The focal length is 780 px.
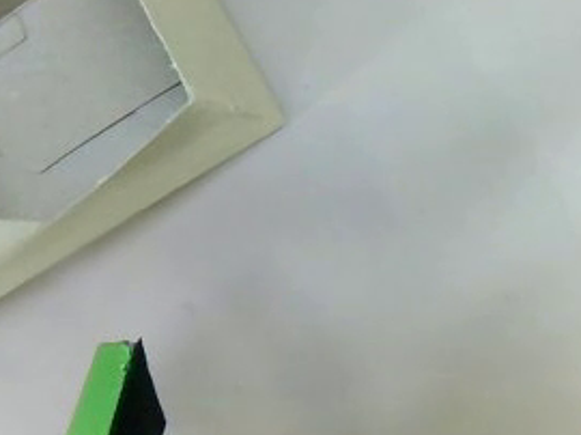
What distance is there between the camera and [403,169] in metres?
0.238

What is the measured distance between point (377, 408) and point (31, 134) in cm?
14.8

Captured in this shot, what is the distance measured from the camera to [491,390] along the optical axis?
0.234 meters

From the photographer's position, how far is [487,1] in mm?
231

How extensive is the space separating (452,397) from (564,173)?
0.078 meters

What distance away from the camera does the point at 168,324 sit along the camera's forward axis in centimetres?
25.4

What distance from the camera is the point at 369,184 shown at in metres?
0.240

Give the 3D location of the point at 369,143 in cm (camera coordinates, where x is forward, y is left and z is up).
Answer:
(23.9, -2.4, 2.3)

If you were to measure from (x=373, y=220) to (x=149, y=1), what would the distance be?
4.10 inches

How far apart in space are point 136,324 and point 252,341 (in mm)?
40

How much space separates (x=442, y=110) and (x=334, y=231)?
0.050 meters

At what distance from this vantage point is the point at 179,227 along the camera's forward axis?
252 mm

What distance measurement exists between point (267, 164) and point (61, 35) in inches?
3.42

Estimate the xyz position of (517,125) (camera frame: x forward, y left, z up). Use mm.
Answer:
(230, -69, 27)

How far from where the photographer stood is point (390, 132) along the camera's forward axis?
0.781ft

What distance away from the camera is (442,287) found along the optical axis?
236mm

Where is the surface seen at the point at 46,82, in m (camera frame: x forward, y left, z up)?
(0.260, 0.085, 0.046)

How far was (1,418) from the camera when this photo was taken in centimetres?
26.8
